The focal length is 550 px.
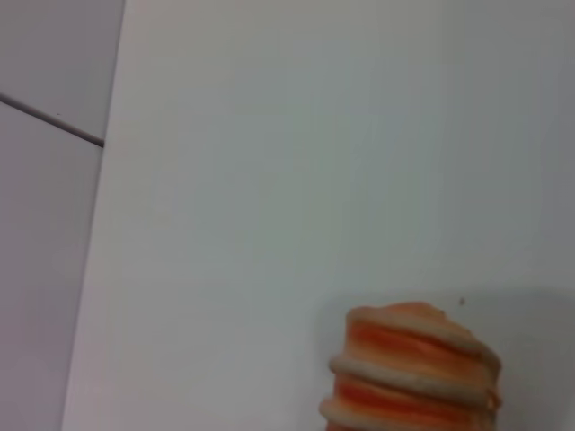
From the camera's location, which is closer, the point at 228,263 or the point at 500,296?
the point at 500,296

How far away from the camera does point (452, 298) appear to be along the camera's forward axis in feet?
0.719

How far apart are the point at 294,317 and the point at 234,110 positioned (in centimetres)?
11.8

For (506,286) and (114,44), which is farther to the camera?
(114,44)

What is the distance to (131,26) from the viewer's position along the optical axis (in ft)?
1.161

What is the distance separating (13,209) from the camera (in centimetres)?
29.7

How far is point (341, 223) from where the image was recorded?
9.86 inches

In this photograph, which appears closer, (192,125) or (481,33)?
(481,33)

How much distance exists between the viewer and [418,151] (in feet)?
0.787

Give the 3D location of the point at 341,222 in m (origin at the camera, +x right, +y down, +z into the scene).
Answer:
(0.028, 0.002, 0.251)

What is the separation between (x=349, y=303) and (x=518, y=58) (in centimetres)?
12.4

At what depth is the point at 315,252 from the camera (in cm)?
25.4

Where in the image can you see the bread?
(413, 368)

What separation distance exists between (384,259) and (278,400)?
3.15 inches

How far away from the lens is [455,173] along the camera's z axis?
0.753 ft

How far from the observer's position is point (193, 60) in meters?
0.320

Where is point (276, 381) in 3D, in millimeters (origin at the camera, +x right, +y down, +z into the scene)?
(-2, 75, 250)

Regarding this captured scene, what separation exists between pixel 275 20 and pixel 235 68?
33mm
